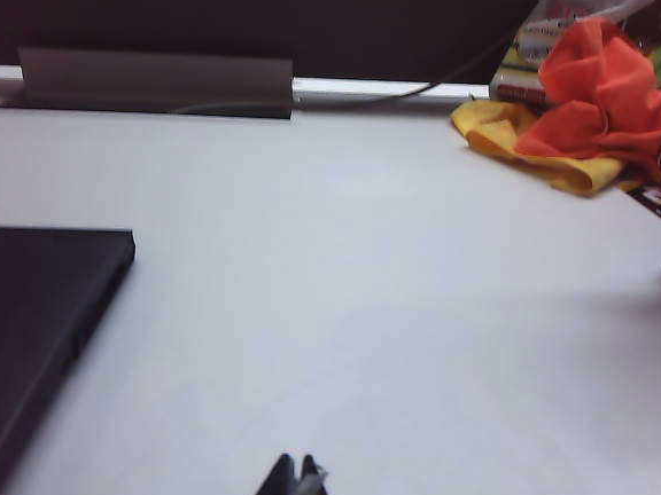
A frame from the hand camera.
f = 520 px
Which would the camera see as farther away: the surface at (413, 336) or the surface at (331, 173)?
the surface at (331, 173)
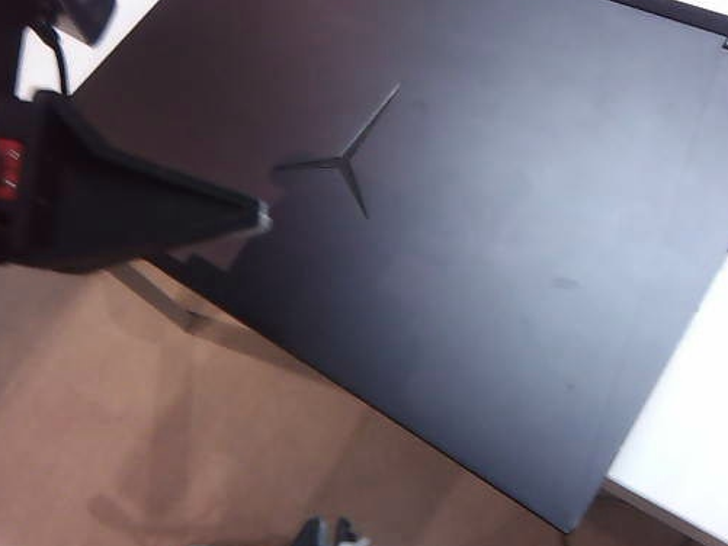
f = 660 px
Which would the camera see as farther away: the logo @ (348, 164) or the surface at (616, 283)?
the logo @ (348, 164)
